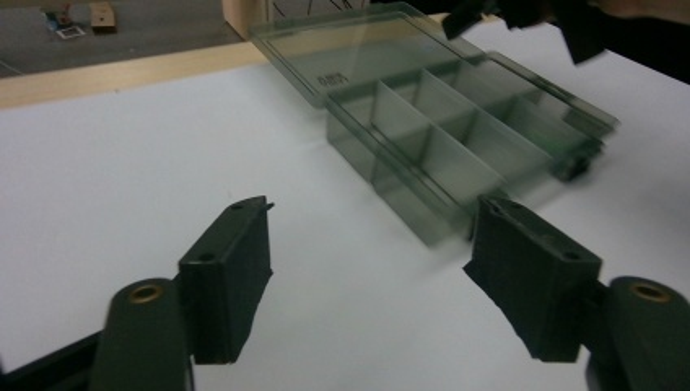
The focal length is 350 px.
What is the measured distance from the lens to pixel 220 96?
0.313 metres

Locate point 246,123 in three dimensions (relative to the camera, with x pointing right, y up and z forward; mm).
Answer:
(-80, 59, 290)

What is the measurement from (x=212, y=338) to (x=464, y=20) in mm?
366

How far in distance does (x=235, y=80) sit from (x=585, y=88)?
1.282 feet

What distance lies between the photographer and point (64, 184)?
0.739ft

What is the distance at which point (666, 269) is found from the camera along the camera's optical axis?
0.232 m

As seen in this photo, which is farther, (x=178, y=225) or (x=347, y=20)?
(x=347, y=20)

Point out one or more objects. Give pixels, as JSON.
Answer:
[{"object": "box", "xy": [464, 136]}]

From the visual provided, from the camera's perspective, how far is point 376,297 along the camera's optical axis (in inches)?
7.64

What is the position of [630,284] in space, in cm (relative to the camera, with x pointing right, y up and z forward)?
(5.4, -1.7, 6.6)

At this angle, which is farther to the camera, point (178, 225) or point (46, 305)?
point (178, 225)

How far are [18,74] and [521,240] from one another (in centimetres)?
201.9

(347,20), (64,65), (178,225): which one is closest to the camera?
(178,225)

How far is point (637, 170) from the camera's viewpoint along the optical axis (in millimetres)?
306

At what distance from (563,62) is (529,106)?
24.3 cm

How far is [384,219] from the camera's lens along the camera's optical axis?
234 millimetres

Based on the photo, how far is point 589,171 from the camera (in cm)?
29.6

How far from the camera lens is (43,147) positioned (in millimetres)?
246
